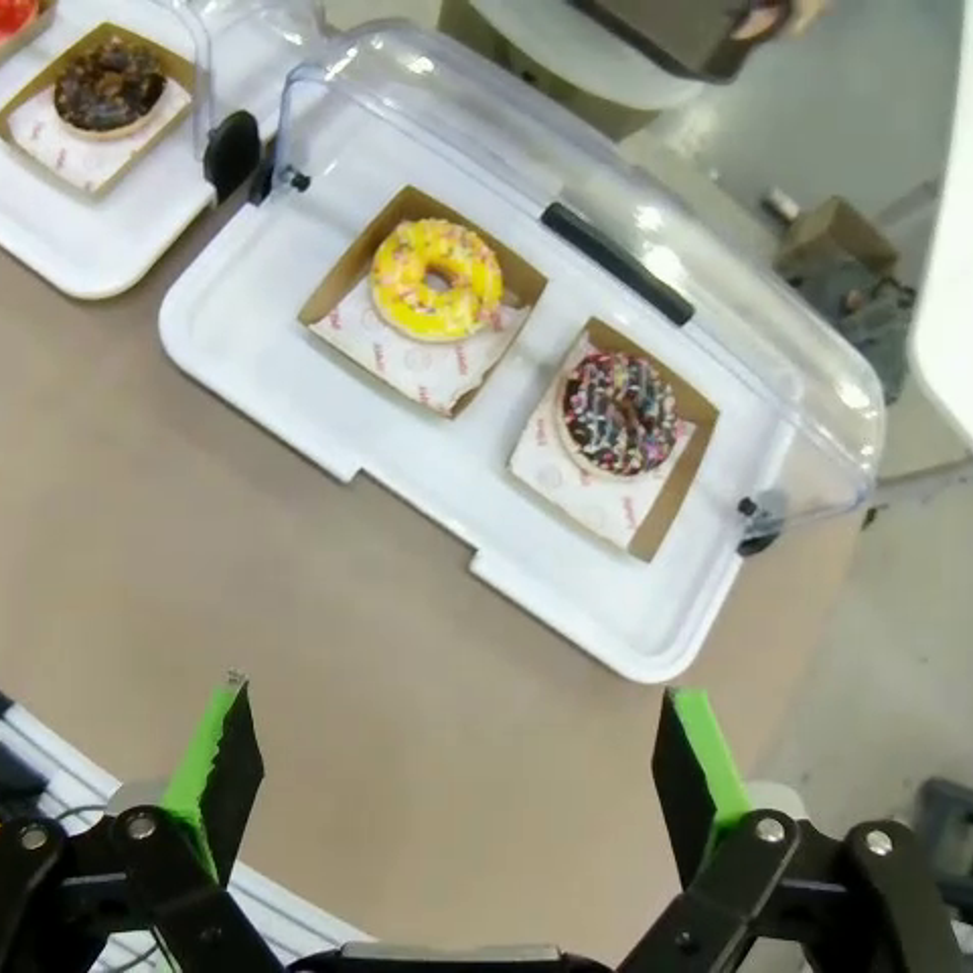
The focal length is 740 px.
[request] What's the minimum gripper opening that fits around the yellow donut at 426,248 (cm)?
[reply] 9.3 cm
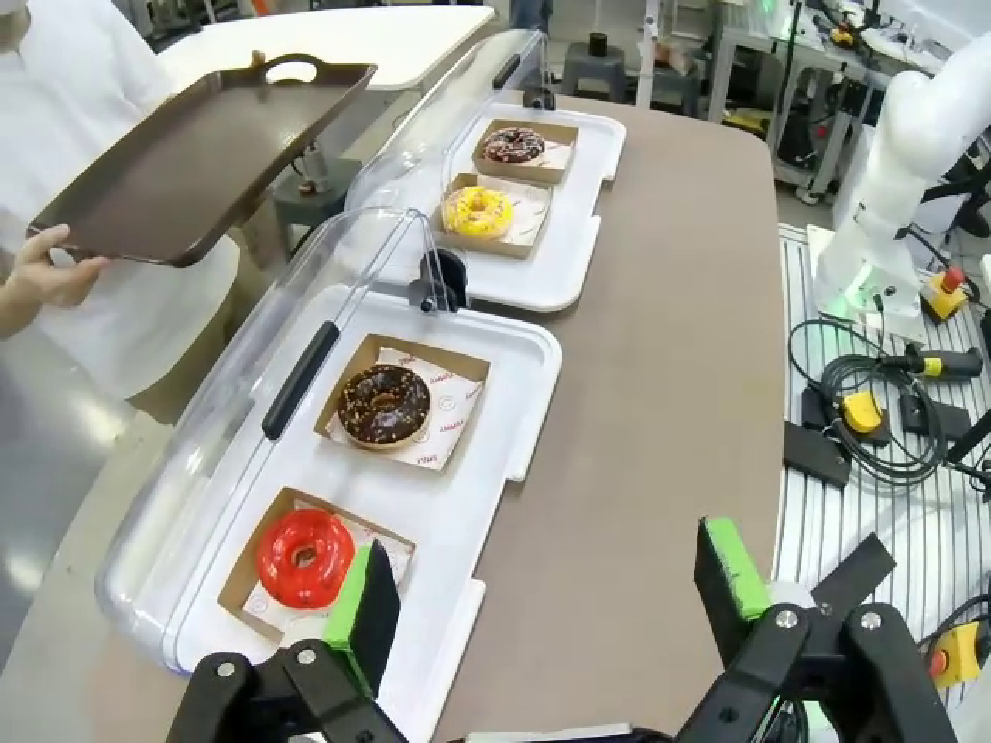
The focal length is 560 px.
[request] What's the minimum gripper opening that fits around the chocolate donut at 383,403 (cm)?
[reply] 9.0 cm
